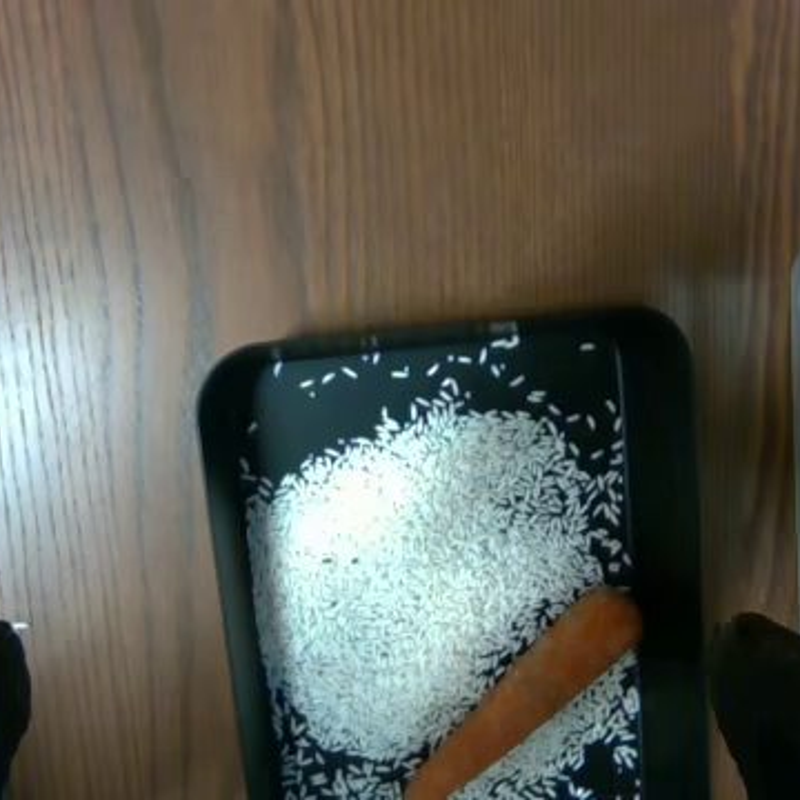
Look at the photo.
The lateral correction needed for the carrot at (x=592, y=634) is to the right.
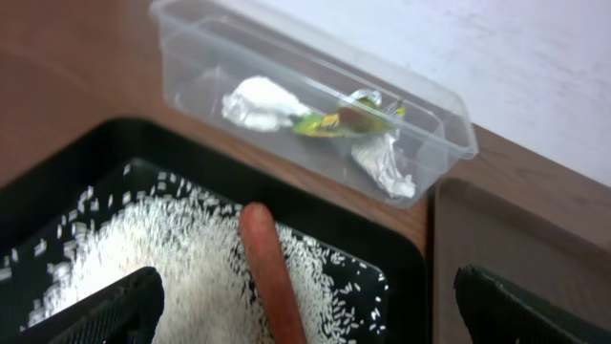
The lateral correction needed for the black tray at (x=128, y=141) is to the left.
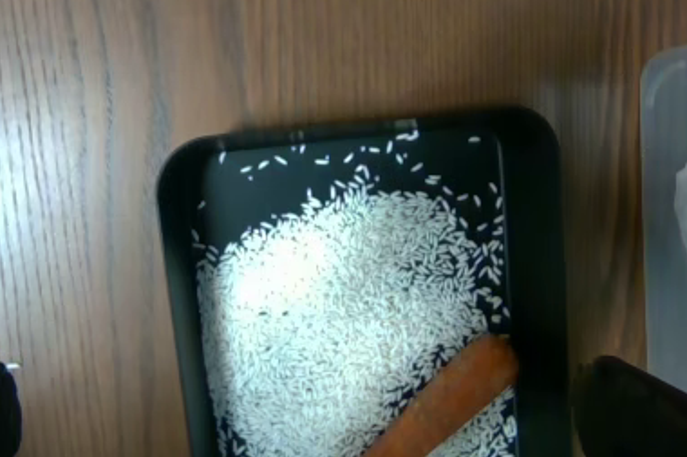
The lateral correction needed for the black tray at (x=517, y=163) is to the right.
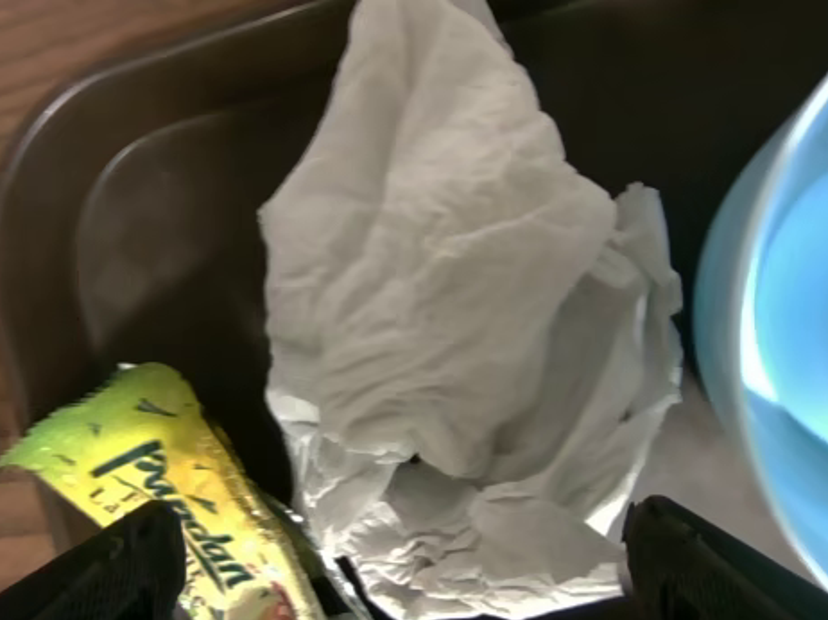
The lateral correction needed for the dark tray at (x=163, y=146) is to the left.
